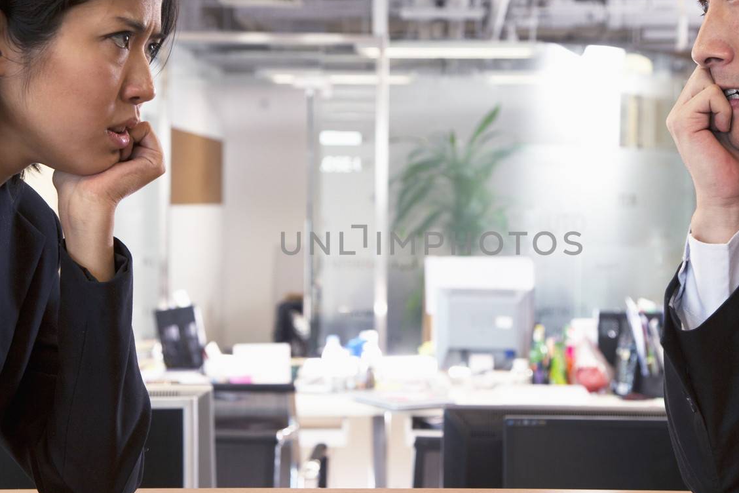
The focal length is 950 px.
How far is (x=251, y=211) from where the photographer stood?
1070cm

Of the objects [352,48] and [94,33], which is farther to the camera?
[352,48]

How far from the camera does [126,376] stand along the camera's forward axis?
4.67ft

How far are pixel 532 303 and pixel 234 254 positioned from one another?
6481mm

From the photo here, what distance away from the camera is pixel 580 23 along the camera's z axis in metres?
7.80

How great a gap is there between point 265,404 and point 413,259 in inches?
169

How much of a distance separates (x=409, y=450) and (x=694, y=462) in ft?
10.1

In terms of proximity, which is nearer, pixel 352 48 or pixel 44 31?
pixel 44 31

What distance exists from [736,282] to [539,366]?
3162mm

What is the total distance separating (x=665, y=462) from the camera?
6.36ft

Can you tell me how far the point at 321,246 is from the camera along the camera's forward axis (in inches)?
297

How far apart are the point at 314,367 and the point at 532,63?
366 centimetres

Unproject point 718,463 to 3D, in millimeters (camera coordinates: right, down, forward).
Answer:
(494, 307, 1314)

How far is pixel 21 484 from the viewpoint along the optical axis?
2383 millimetres

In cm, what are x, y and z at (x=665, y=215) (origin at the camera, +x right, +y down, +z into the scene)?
(234, -25, 735)

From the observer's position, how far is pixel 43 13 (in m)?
1.33

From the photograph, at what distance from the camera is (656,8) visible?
7.77 metres

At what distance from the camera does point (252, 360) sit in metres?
4.63

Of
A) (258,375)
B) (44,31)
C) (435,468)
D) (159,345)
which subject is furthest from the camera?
(159,345)

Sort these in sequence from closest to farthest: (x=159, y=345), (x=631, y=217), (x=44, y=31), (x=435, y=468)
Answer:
(x=44, y=31) < (x=435, y=468) < (x=159, y=345) < (x=631, y=217)

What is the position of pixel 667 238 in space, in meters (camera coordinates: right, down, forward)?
(2.35, -0.06, 7.35)

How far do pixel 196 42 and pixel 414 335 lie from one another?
11.7 feet
